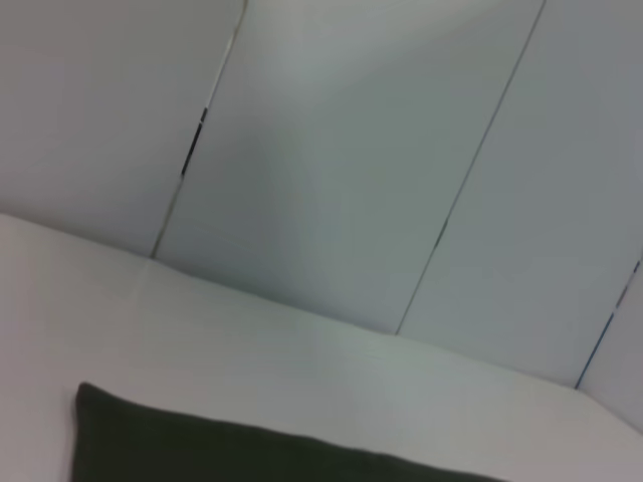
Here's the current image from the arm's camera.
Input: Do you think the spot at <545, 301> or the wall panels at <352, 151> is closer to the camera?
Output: The wall panels at <352, 151>, by the look of it.
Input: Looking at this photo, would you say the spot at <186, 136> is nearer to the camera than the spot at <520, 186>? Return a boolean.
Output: True
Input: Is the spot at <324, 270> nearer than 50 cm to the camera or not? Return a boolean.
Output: False
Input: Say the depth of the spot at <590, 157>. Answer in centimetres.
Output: About 94.0 cm.
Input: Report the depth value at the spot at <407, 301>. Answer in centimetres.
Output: The spot at <407, 301> sits about 92.9 cm away.
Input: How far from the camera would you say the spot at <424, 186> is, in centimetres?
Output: The depth is 88.6 cm.
